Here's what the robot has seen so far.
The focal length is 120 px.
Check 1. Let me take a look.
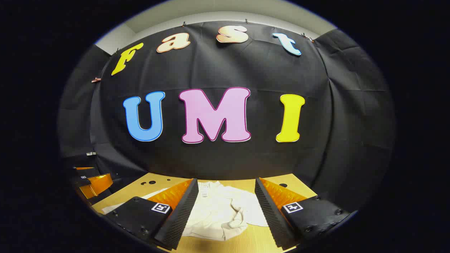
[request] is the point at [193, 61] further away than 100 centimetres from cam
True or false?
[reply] false
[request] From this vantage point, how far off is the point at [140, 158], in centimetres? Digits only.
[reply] 61.4
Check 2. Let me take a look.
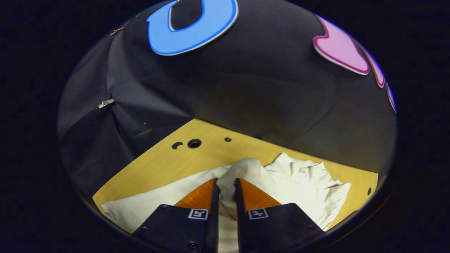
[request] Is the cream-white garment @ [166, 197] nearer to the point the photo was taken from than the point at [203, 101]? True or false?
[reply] true
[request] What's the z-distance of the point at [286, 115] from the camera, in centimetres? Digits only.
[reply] 24.5
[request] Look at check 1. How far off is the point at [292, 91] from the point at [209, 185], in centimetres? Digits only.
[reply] 82.4
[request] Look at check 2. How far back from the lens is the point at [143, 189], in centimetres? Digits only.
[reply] 21.7
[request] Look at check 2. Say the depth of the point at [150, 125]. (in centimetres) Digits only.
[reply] 54.6
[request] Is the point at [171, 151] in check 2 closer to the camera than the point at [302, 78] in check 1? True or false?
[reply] true
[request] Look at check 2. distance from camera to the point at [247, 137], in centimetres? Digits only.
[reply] 41.0
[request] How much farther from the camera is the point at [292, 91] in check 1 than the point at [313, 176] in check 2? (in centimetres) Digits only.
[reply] 34.7
